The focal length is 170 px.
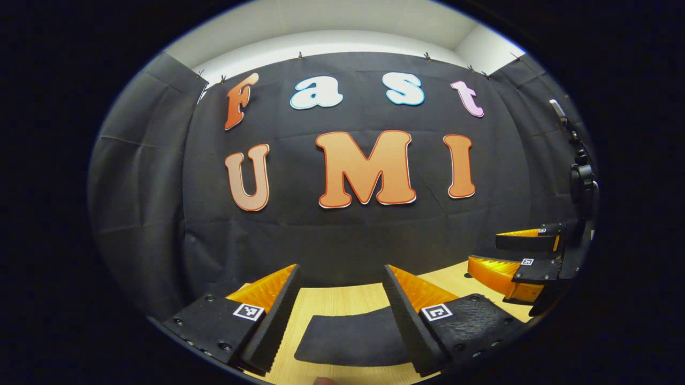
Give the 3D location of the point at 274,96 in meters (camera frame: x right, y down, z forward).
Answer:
(-0.284, -0.476, 0.567)

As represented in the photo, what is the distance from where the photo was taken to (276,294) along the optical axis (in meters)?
0.087

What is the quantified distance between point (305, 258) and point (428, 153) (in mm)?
639

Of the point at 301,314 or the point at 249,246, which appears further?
the point at 249,246

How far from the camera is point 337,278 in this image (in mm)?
621

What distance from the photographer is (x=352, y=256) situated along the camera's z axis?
61.0cm

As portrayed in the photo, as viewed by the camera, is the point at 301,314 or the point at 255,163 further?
the point at 255,163

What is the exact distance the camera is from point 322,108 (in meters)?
0.561

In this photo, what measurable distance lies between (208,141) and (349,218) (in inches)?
29.30

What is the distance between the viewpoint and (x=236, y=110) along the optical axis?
1.912 ft

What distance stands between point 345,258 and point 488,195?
63.5cm

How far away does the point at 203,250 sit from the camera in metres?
0.566

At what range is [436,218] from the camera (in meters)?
0.539

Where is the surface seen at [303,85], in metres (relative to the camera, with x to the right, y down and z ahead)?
(-0.157, -0.511, 0.552)

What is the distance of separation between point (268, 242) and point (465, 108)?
1005 mm

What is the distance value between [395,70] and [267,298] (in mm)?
826

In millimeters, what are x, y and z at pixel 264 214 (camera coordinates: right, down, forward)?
(-303, 82, 623)

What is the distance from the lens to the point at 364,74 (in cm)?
52.8

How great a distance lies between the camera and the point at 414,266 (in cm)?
57.5

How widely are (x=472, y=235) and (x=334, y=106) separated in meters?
0.768
